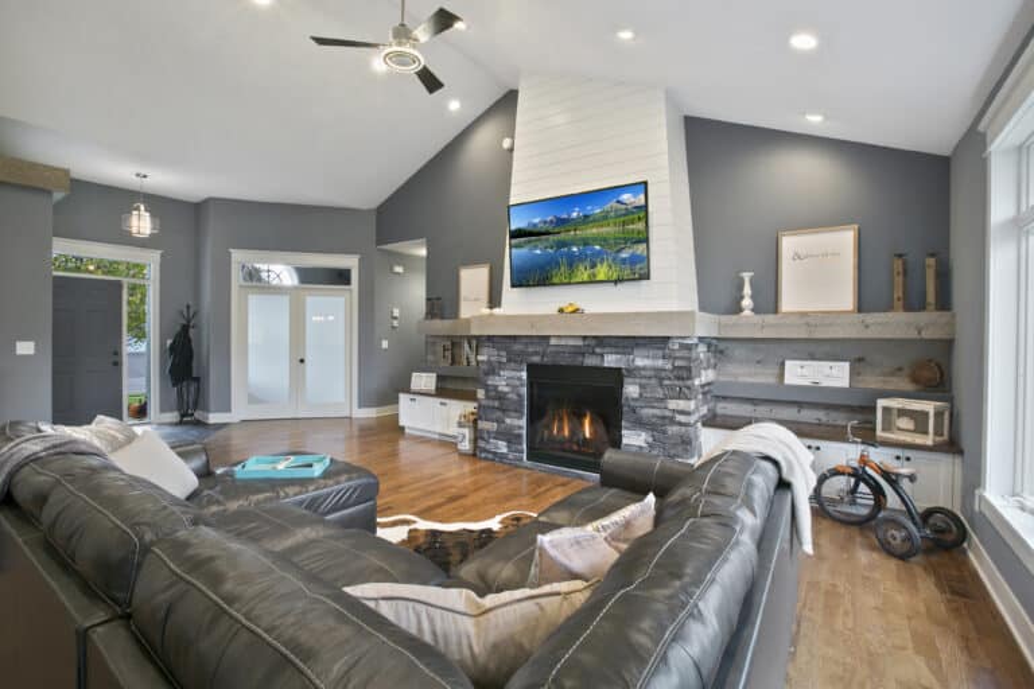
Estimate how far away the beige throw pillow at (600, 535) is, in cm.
121.1
